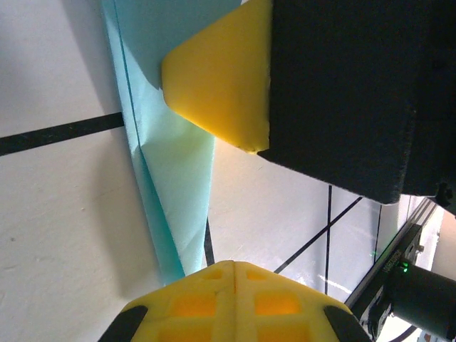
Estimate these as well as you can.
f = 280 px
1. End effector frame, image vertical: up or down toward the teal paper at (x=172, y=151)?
Up.
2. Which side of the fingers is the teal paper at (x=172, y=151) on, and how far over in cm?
2.0 cm to the left.
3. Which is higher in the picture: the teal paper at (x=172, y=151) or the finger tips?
The teal paper at (x=172, y=151).
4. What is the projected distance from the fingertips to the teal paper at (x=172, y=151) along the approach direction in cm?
1.8 cm.
